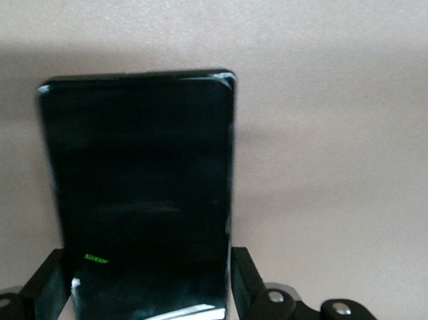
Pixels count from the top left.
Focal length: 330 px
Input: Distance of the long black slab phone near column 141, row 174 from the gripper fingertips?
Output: The long black slab phone near column 141, row 174 is 6.3 cm away.
